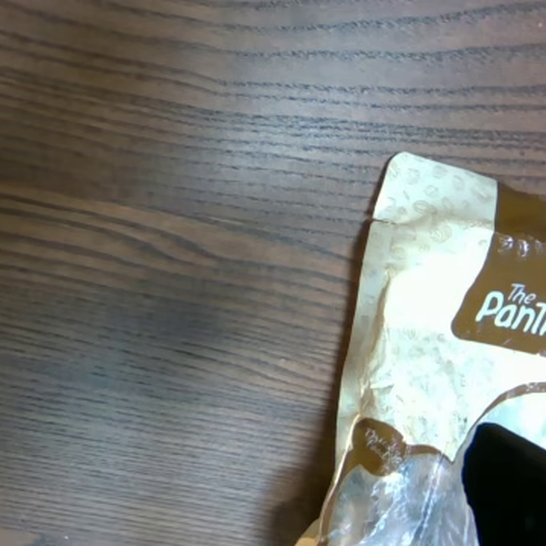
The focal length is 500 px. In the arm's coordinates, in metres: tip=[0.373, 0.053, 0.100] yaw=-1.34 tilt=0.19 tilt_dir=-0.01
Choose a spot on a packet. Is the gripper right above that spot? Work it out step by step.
Packet: at (524, 311)
Where the gripper would land: (195, 287)
Offset right in the picture ≈ 0.129 m
Offset up in the picture ≈ -0.007 m
Picture right, in the arm's axes = (cos(yaw), sin(yaw)) = (cos(-1.34), sin(-1.34)) = (0.229, -0.973)
Picture up, in the arm's axes = (-sin(yaw), cos(yaw)) = (0.973, 0.229)
Move = offset right × picture right + offset up × picture up = 0.129 × (0.229, -0.973) + (-0.007) × (0.973, 0.229) = (0.023, -0.127) m
New position = tip + move = (0.373, 0.053) + (0.023, -0.127) = (0.396, -0.074) m
Length of the move = √(0.023² + (-0.127)²) = 0.129 m
Lined up (within 0.02 m)? 0.129 ≥ 0.02, so no
